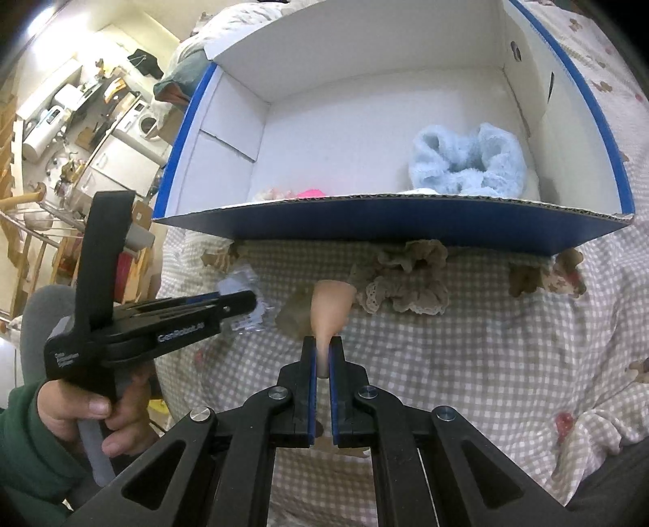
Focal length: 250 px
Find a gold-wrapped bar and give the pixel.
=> Gold-wrapped bar not visible.
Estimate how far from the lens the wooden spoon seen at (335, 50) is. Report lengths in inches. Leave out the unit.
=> Can't see any wooden spoon.
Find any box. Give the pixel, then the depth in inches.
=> (390, 221), 5.0 inches
